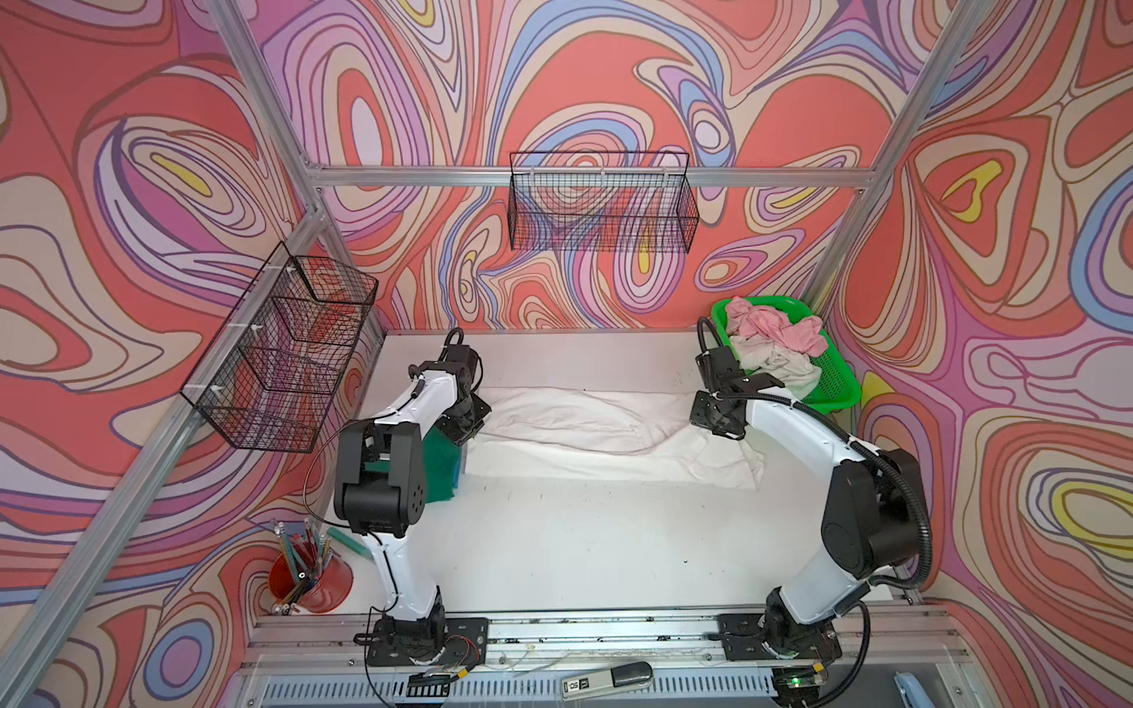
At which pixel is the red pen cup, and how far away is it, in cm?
(328, 592), 78.6 cm
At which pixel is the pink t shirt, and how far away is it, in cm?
(805, 335), 112.8 cm
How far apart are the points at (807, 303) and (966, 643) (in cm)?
79.6
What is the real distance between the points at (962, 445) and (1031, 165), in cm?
44.0
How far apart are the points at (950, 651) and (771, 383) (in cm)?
58.8
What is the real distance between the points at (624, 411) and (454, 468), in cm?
41.6
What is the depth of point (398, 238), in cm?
105.4
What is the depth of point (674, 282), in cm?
117.6
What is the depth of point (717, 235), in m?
1.056
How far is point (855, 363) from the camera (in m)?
1.014
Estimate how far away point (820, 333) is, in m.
1.115
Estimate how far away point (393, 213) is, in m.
1.004
